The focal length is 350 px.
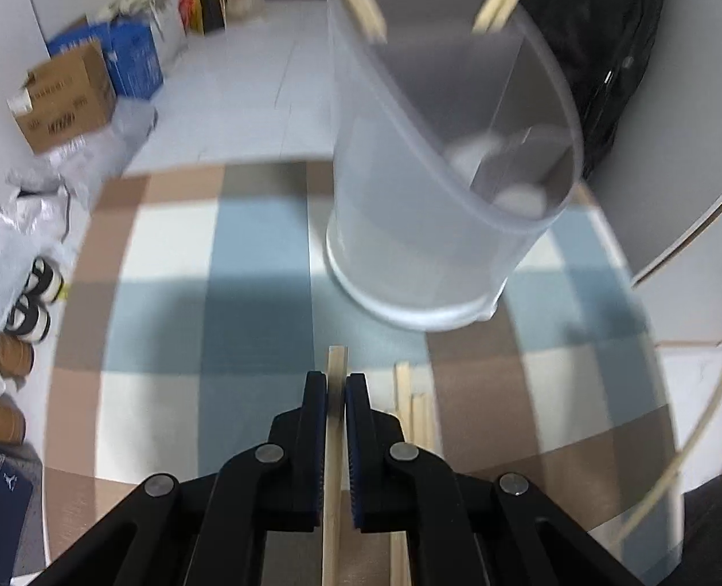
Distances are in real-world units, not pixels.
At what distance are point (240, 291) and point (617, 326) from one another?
0.955 ft

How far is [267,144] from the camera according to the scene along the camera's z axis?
2.892 feet

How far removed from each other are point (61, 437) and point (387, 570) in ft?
0.685

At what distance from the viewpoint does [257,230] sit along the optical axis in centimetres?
23.7

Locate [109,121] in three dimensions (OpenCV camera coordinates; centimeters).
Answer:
(-68.0, -48.3, 70.5)

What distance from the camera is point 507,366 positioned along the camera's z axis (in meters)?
0.211

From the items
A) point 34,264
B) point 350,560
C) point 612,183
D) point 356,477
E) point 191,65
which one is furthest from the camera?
point 191,65

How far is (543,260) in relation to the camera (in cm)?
25.7

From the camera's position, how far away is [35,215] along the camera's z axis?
594mm

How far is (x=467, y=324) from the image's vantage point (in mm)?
221

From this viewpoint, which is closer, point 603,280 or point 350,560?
point 350,560

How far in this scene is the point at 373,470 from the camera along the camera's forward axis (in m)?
0.075

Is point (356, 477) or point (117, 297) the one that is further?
point (117, 297)

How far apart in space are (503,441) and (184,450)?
184mm

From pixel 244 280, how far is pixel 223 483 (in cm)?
16.7

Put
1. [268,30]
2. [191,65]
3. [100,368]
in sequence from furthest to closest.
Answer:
[268,30], [191,65], [100,368]

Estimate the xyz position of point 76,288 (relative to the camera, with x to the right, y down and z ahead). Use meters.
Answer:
(-0.202, -0.004, 0.193)

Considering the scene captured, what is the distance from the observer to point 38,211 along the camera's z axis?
60.2 centimetres

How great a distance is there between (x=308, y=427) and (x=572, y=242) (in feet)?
0.935

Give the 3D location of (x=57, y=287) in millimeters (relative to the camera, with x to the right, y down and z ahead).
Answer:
(-683, -17, 583)

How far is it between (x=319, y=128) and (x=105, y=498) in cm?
99.5

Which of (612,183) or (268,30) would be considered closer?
(612,183)

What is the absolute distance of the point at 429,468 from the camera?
0.072m
